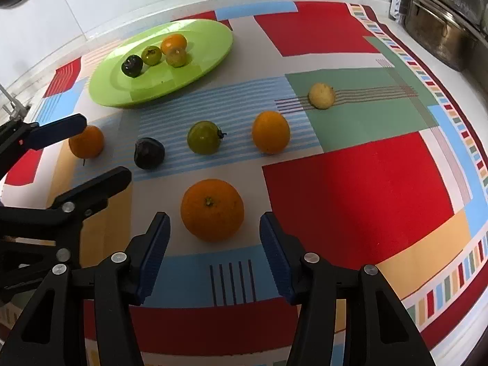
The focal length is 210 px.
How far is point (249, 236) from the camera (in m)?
0.139
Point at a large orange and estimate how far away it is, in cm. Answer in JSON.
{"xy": [212, 206], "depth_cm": 12.2}
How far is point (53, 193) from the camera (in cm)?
19.3
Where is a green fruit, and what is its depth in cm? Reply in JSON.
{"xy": [204, 137], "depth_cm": 16.4}
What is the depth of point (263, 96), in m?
0.205
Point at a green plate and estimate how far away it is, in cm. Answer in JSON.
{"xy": [208, 37], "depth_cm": 27.3}
